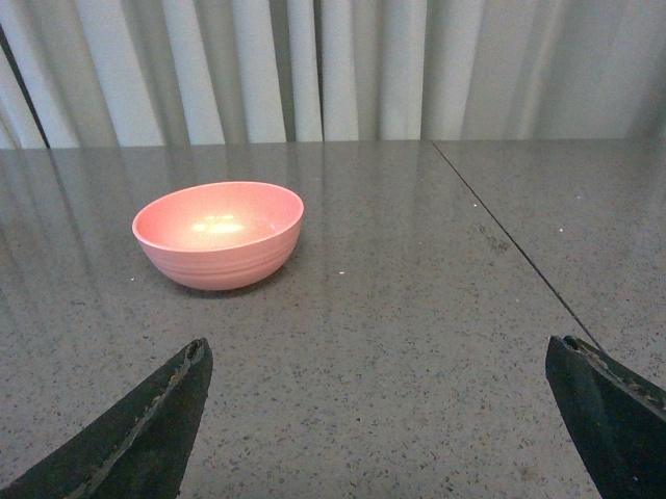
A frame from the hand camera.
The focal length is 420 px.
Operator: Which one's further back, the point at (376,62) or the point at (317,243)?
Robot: The point at (376,62)
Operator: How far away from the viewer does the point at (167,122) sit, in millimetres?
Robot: Approximately 706 millimeters
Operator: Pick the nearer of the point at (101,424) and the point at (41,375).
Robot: The point at (101,424)
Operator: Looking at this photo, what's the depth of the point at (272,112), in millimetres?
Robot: Approximately 683 millimeters
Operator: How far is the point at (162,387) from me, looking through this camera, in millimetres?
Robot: Approximately 81 millimeters
